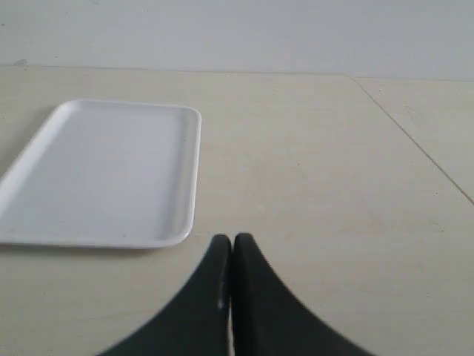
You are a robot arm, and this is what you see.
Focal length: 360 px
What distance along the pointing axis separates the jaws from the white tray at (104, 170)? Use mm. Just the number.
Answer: 289
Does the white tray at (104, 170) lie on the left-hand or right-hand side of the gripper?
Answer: left
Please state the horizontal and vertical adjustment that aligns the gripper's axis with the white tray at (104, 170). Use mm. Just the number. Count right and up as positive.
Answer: -146, -83
